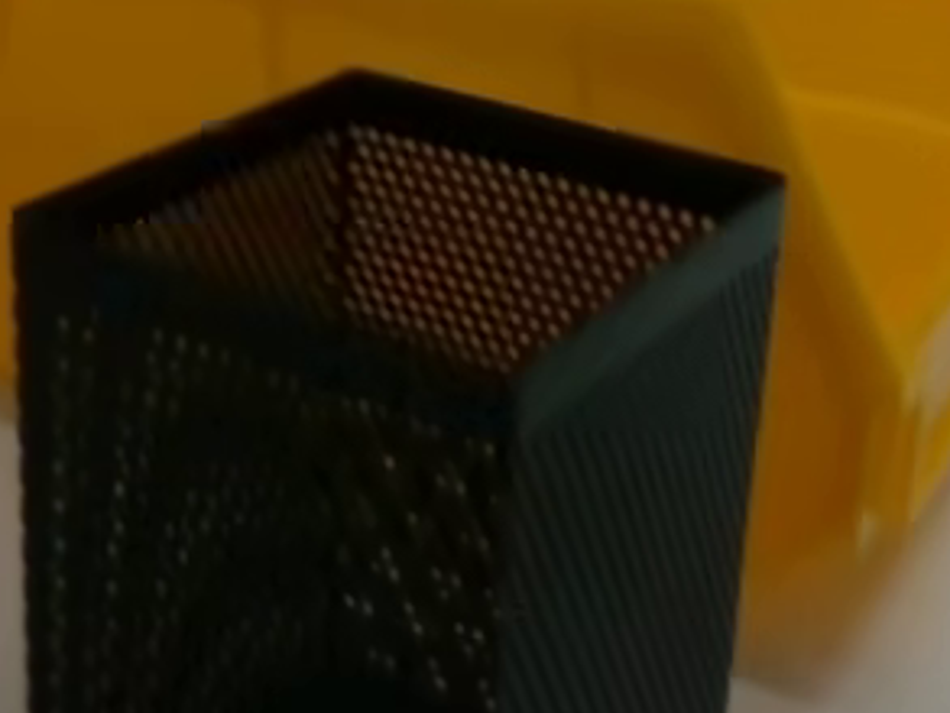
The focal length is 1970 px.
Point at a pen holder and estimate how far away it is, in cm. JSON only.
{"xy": [393, 364], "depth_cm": 20.8}
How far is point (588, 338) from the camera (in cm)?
21.4
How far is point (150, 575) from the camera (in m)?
0.239
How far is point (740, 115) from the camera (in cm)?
30.4
